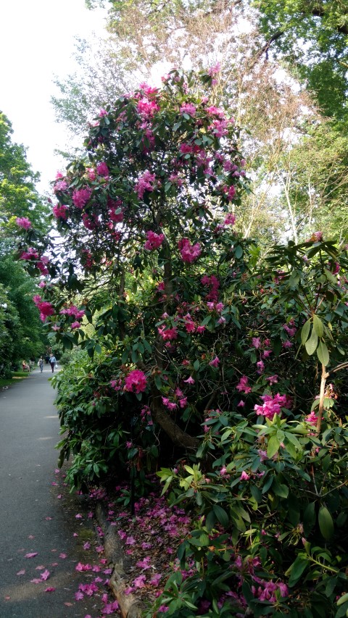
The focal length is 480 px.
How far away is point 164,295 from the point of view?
416cm

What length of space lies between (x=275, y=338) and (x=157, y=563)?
6.52 ft

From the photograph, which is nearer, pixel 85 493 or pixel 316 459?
pixel 316 459

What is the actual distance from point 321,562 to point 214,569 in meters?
0.54

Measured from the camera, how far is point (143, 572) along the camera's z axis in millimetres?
3617

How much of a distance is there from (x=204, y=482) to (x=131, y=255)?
2751 millimetres

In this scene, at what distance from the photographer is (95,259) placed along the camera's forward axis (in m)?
4.49

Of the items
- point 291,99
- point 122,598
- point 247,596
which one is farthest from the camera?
point 291,99

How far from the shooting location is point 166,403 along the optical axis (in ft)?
13.4

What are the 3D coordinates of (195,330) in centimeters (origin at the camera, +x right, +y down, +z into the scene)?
(17, 17, 388)

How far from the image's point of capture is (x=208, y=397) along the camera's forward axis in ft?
15.4

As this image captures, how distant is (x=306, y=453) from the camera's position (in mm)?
2432

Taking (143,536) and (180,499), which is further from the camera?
(143,536)

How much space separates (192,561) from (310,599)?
51.4 inches

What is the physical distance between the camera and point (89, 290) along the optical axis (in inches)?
176

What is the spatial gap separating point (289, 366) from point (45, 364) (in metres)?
67.0

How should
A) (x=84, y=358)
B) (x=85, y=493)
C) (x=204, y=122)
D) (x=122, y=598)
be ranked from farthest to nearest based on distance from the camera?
(x=84, y=358) → (x=85, y=493) → (x=204, y=122) → (x=122, y=598)

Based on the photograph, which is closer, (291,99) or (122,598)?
(122,598)

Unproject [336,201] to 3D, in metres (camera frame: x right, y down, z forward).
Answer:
(5.38, -3.54, 15.75)

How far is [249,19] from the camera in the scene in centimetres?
1277

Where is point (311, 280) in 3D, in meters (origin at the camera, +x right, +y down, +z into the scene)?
(1.08, -0.22, 3.75)

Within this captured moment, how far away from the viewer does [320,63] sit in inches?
616

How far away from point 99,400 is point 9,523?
5.39 ft
